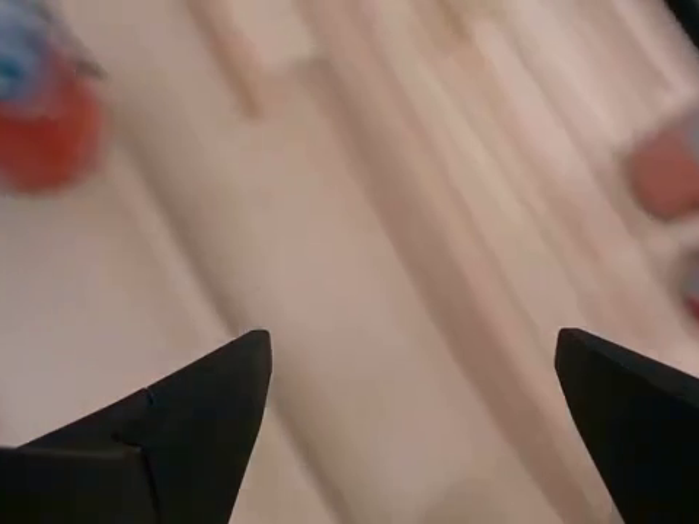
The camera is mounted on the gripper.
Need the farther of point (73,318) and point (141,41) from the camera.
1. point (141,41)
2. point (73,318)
1

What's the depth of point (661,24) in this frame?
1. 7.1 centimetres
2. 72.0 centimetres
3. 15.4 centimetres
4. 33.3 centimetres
4

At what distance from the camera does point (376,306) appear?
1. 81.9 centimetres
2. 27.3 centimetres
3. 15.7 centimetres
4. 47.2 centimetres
2

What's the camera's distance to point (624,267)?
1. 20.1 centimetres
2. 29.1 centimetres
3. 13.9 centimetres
2

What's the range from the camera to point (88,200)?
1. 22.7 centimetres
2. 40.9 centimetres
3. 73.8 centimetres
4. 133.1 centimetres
1

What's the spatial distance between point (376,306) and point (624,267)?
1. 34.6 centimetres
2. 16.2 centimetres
2

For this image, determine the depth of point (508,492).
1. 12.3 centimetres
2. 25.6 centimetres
2

